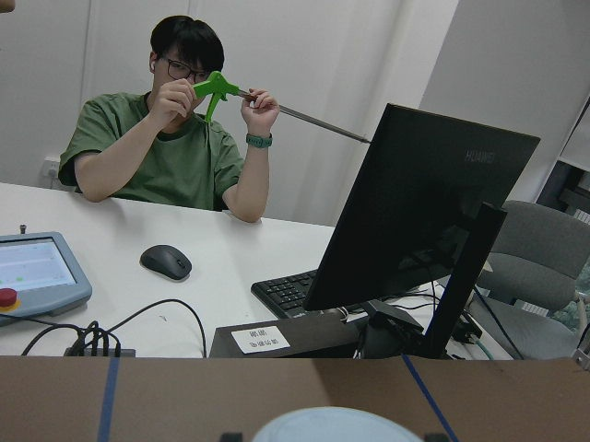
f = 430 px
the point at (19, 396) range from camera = 41.4 cm
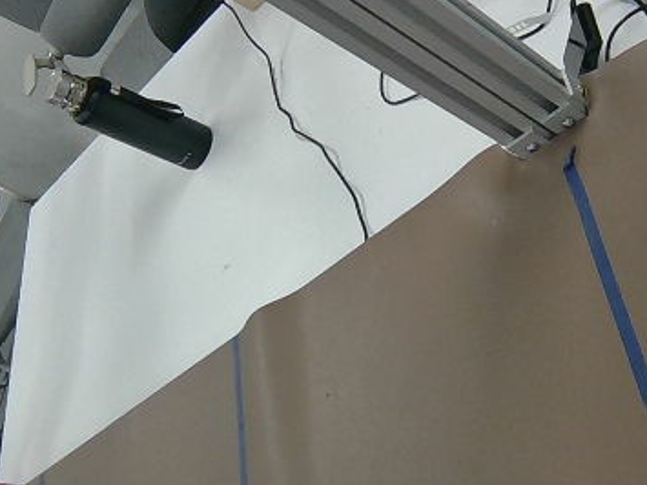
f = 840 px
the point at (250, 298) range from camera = 104.7 cm
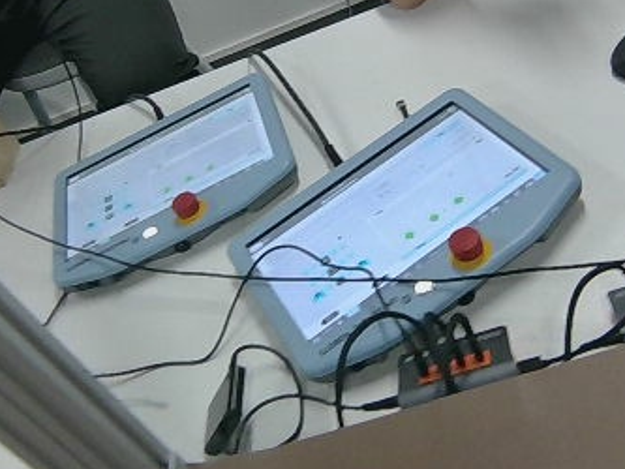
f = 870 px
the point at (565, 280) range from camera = 71.3 cm
